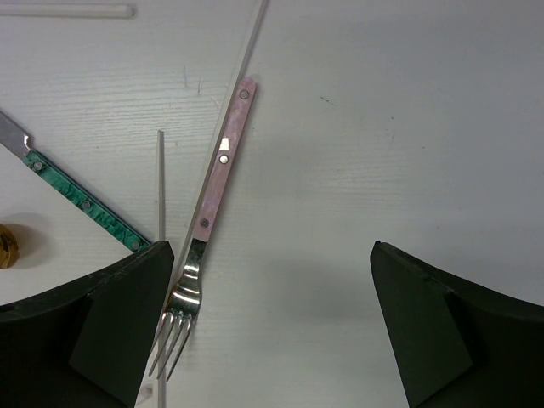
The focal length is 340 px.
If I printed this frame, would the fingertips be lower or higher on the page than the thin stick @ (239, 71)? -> Lower.
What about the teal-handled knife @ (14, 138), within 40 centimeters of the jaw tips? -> Yes.
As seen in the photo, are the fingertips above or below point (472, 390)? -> Above.
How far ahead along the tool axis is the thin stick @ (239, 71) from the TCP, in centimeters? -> 13.8 centimeters.
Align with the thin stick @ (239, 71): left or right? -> Left.
